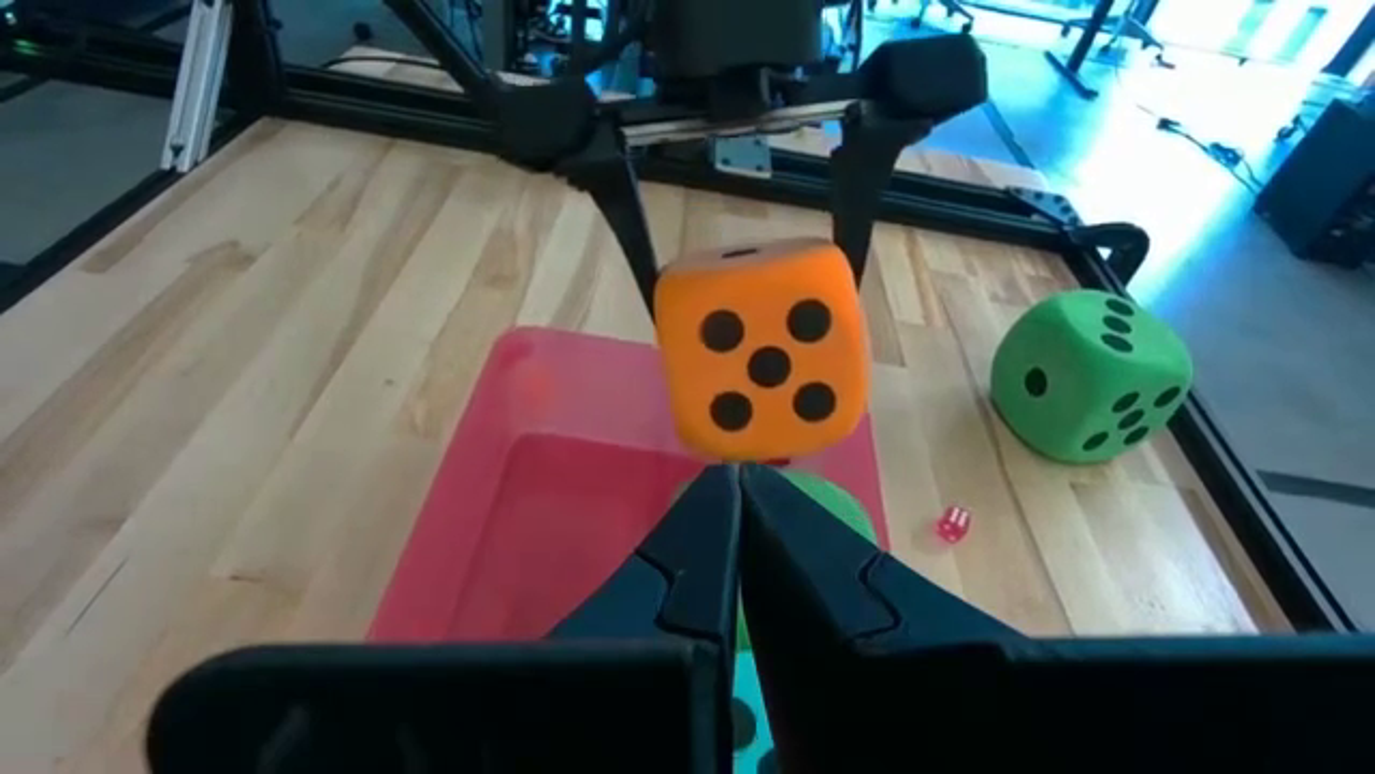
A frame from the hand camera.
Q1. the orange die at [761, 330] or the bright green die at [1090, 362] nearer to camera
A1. The orange die.

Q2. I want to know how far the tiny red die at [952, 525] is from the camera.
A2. 37.2 cm.

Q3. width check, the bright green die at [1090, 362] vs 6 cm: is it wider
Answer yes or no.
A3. Yes.

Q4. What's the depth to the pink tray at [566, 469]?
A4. 36.9 cm.

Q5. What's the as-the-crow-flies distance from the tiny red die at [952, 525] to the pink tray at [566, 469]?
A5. 20.8 cm.

